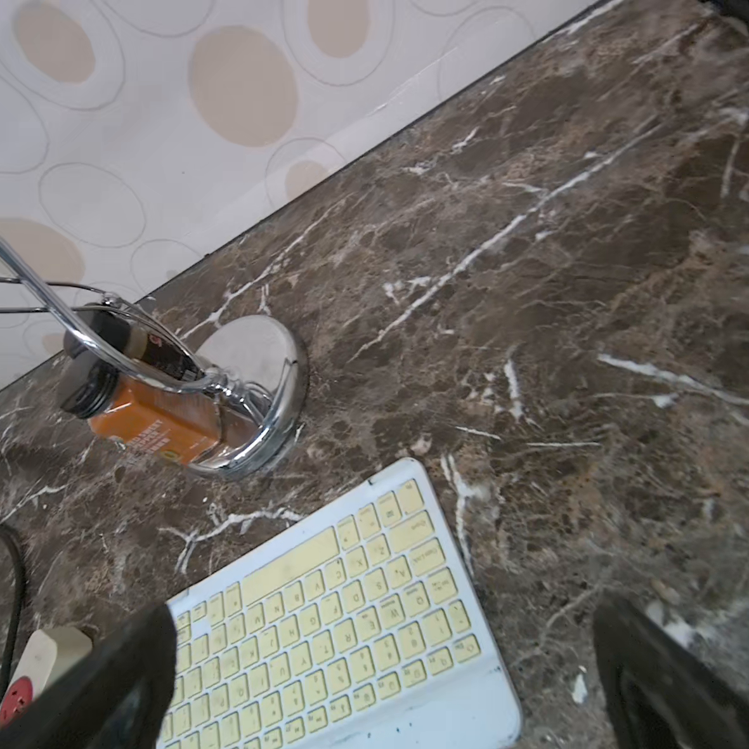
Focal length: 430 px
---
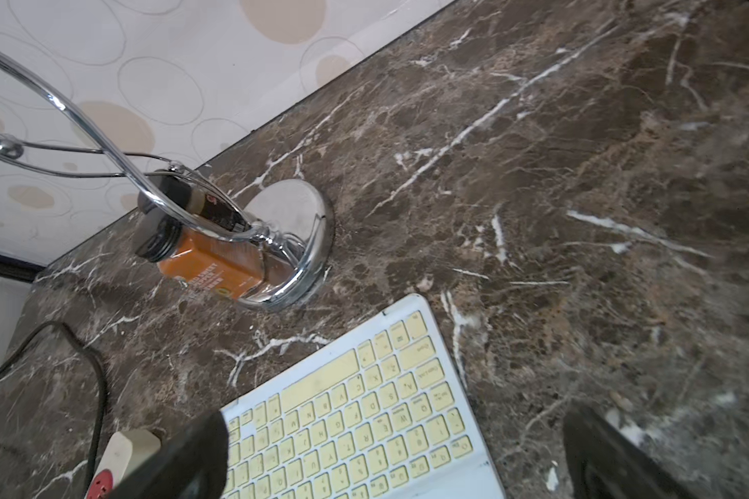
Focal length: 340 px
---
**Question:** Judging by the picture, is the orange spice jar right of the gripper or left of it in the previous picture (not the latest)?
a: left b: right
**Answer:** a: left

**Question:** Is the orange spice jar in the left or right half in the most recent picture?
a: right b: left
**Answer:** b: left

